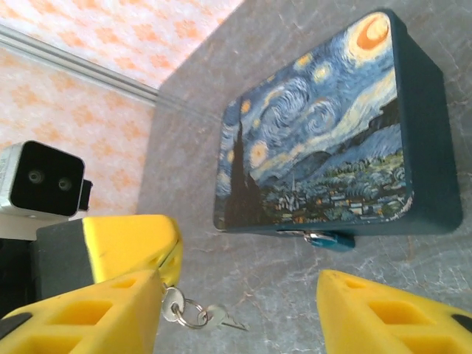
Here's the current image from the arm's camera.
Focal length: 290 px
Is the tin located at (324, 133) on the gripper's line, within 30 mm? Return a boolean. False
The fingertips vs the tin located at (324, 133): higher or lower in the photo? Lower.
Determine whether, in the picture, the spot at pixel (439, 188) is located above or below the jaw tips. Above.
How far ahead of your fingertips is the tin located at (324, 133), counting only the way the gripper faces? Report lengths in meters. About 0.107 m.
